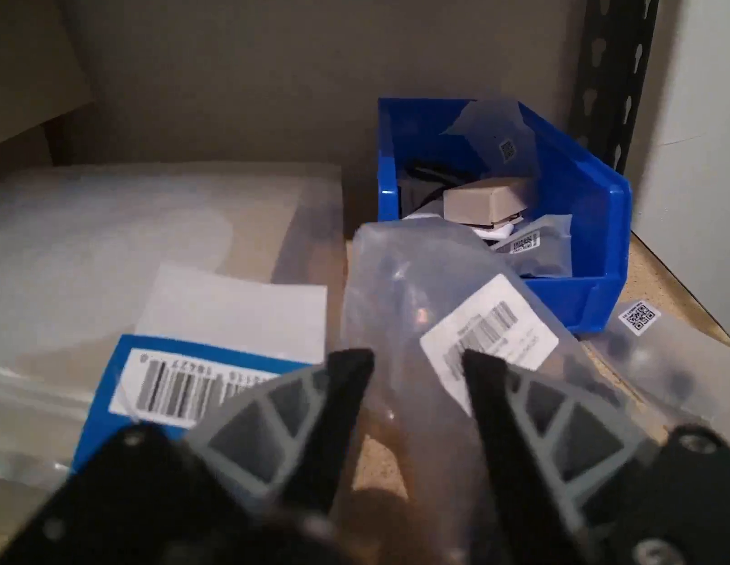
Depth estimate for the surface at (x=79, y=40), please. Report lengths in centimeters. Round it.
32 cm

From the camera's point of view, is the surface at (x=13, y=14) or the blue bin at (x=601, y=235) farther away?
The surface at (x=13, y=14)

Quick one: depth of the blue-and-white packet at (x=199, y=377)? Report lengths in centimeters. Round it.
12 cm

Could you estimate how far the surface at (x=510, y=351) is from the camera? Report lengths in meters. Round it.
0.13 m

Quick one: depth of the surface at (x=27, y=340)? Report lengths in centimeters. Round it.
14 cm

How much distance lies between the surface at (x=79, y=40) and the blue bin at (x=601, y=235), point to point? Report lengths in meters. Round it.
0.40 m

